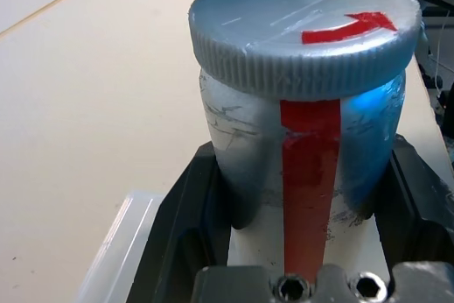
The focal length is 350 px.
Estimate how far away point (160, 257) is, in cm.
7.3
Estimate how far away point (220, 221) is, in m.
0.09
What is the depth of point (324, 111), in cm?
6.9
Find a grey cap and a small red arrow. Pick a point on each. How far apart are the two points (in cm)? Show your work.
Grey cap: pixel (305, 31), depth: about 6.6 cm
Small red arrow: pixel (367, 21), depth: about 6.8 cm
Offset across the image: about 1.3 cm
Depth offset = 6.8 - 6.6 = 0.2 cm
Straight-line distance = sqrt(offset across the image^2 + depth offset^2) = sqrt(1.3^2 + 0.2^2) = 1.3 cm
